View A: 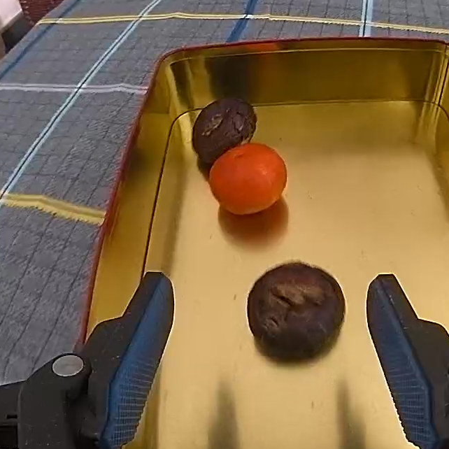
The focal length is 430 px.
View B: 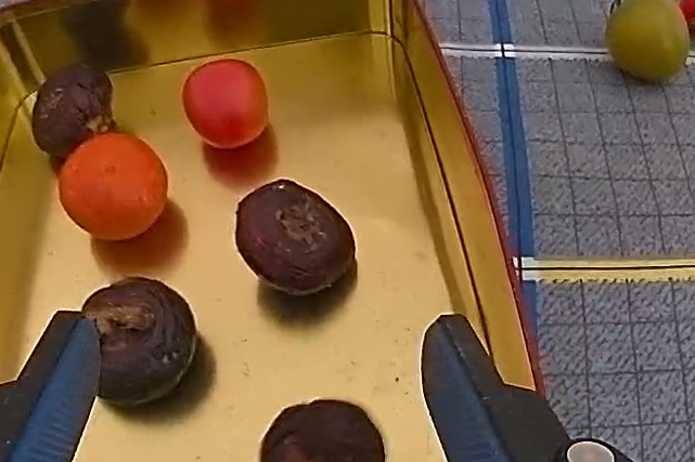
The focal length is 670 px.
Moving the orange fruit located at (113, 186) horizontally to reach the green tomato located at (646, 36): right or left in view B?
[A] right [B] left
[A] right
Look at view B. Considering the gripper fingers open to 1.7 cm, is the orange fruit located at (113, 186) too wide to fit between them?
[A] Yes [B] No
[A] Yes
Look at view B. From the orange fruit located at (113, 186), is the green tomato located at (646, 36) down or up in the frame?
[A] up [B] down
[A] up
